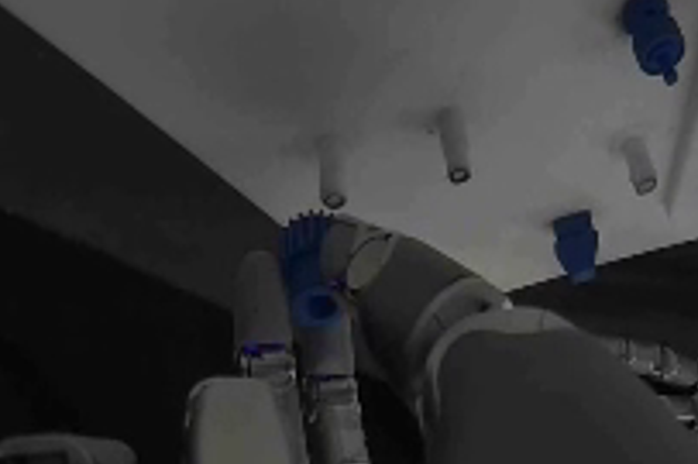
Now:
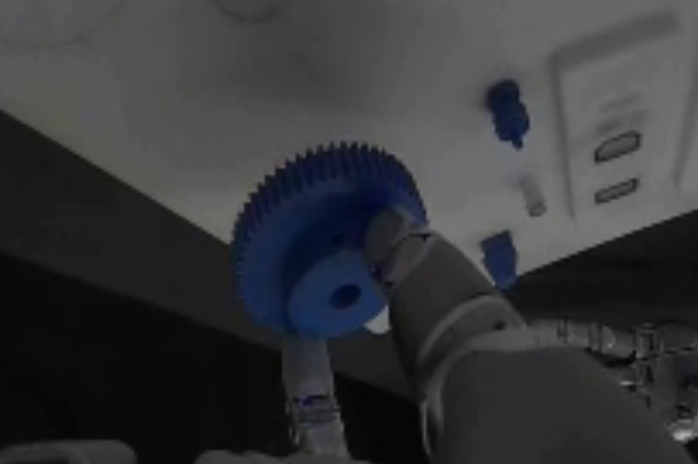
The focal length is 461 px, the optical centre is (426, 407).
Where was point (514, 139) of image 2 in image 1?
[665, 71]
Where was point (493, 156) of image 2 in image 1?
[606, 98]
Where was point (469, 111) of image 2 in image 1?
[595, 22]
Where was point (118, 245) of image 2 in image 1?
[71, 167]
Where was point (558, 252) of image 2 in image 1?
[637, 246]
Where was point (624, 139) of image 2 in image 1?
out of view
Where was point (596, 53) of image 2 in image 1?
out of view
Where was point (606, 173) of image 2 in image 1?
out of view
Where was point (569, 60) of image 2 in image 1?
out of view
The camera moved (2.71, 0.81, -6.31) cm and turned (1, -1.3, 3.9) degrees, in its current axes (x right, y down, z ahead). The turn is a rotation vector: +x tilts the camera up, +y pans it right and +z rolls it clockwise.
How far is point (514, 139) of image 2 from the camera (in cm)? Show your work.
Match in image 1: (665, 71)
Lens distortion: too large to triangulate
Depth ≈ 16.3 cm
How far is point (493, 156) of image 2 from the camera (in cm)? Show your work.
Match in image 1: (606, 98)
Lens distortion: too large to triangulate
Depth ≈ 19.9 cm
